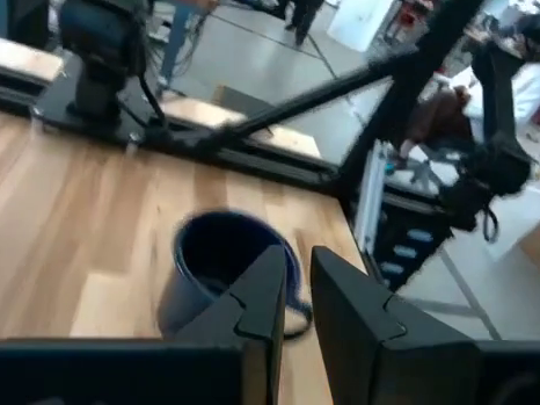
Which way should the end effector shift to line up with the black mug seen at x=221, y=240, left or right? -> left
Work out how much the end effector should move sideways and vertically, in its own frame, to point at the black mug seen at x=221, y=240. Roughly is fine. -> left 52 millimeters and down 92 millimeters
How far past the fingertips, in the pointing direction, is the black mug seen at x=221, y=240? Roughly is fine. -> 203 millimeters
